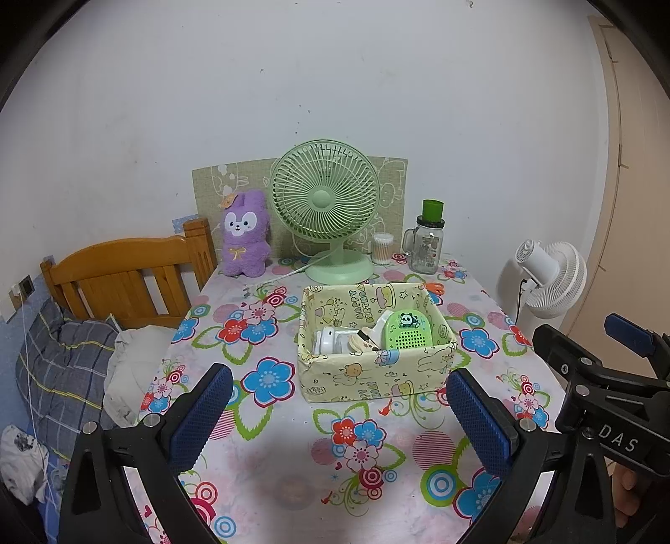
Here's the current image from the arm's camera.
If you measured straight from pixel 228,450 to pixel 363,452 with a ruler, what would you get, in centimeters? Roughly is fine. 17 cm or so.
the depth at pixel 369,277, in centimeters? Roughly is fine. Around 62 cm.
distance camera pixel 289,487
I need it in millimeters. The depth is 225 mm.
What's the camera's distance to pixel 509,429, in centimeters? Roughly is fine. It's roughly 6 cm from the lens.
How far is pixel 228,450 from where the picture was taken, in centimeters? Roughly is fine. Somewhere near 26 cm.
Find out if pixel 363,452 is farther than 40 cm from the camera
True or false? False
